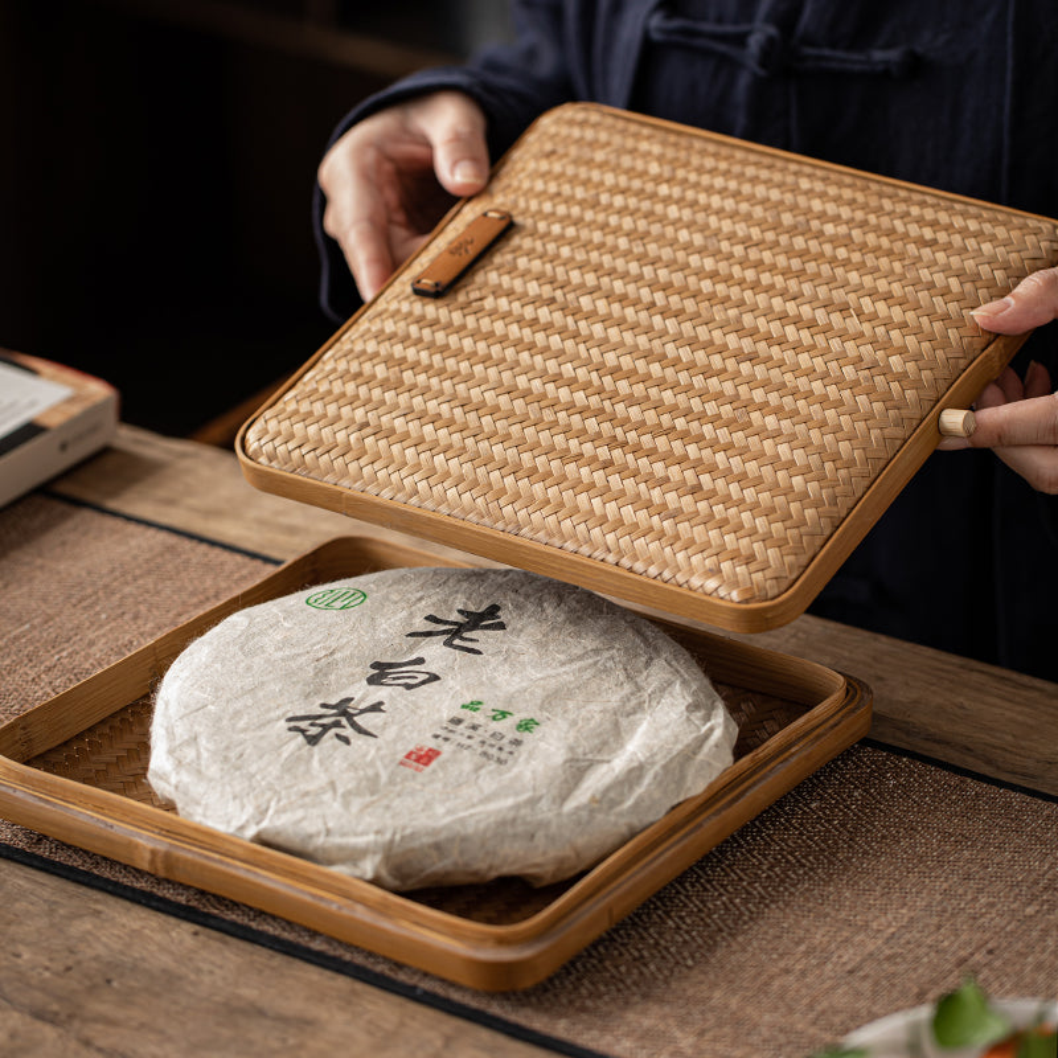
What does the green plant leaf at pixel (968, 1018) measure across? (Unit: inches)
0.8
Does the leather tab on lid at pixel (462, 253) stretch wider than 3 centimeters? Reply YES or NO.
NO
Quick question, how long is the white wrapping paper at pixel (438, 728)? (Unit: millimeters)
192
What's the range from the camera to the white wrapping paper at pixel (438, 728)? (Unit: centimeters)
69.9
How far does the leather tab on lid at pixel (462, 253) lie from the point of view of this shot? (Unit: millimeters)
811
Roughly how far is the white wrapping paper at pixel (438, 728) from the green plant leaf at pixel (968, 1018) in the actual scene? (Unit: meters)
0.199
